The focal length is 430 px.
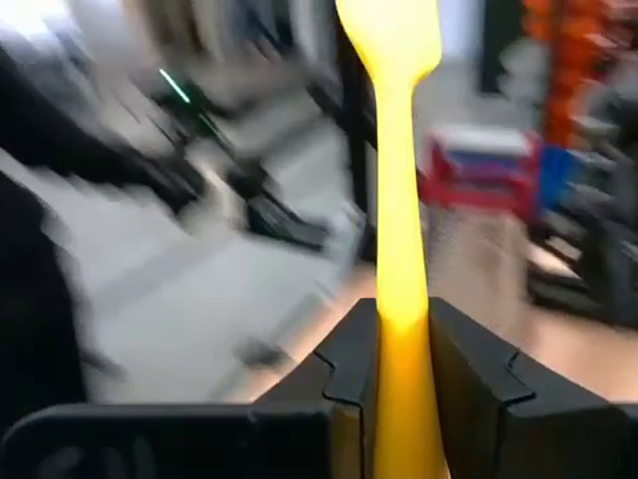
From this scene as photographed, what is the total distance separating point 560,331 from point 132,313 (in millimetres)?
2059

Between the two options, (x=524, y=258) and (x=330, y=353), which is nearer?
(x=330, y=353)

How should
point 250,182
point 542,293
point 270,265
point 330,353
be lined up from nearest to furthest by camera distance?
point 330,353 → point 542,293 → point 250,182 → point 270,265

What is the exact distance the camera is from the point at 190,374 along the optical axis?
177.3 centimetres

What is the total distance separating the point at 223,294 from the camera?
87.66 inches

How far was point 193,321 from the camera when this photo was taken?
2.070 m

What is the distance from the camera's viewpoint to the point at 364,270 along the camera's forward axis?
68.5 cm

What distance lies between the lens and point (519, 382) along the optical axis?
6.0 cm

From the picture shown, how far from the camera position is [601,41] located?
2.078m

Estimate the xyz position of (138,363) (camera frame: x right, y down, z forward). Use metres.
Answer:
(-0.752, 0.523, 1.863)

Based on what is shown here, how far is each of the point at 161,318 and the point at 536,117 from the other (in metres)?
2.440

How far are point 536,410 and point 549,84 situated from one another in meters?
2.852

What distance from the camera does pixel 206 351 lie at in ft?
6.158

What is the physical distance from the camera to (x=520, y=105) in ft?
8.772

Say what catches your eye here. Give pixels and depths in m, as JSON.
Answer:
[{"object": "yellow spatula", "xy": [396, 200], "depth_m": 0.109}]

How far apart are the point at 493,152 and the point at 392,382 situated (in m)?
0.387

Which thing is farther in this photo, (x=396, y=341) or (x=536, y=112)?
(x=536, y=112)

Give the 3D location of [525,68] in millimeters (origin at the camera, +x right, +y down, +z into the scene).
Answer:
(1301, -1075, 2600)
